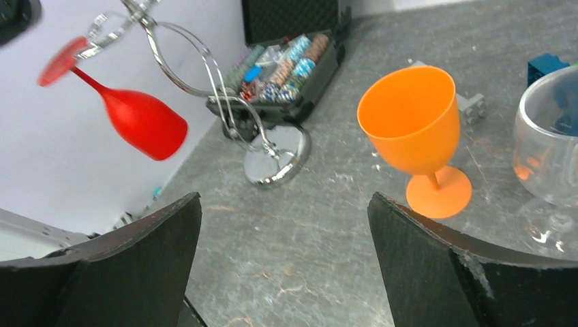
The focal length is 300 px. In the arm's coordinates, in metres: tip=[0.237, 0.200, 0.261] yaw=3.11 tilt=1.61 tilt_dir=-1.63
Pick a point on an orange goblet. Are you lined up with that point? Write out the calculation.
Orange goblet: pixel (408, 115)
Going straight down, the gripper lands at: (411, 315)
Error right in the image ≈ 0.071 m
Error up in the image ≈ 0.157 m
Image right, in the arm's axes = (cos(yaw), sin(yaw)) = (cos(3.11), sin(3.11)) = (-1.000, 0.032)
Image up, in the arm's axes = (-sin(yaw), cos(yaw)) = (-0.032, -1.000)
Move = error right * image right + error up * image up = 0.071 * (-1.000, 0.032) + 0.157 * (-0.032, -1.000) = (-0.076, -0.155) m
Goal = tip + move = (0.237, 0.200) + (-0.076, -0.155) = (0.161, 0.045) m
Length of the move = sqrt((-0.076)^2 + (-0.155)^2) = 0.173 m
Lined up (within 0.02 m)? 0.173 >= 0.02, so no
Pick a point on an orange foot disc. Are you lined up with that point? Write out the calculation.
Orange foot disc: pixel (438, 204)
Going straight down, the gripper lands at: (411, 315)
Error right in the image ≈ 0.065 m
Error up in the image ≈ 0.114 m
Image right, in the arm's axes = (cos(yaw), sin(yaw)) = (cos(3.11), sin(3.11)) = (-1.000, 0.032)
Image up, in the arm's axes = (-sin(yaw), cos(yaw)) = (-0.032, -1.000)
Move = error right * image right + error up * image up = 0.065 * (-1.000, 0.032) + 0.114 * (-0.032, -1.000) = (-0.069, -0.112) m
Goal = tip + move = (0.237, 0.200) + (-0.069, -0.112) = (0.168, 0.088) m
Length of the move = sqrt((-0.069)^2 + (-0.112)^2) = 0.132 m
Lined up (within 0.02 m)? 0.132 >= 0.02, so no
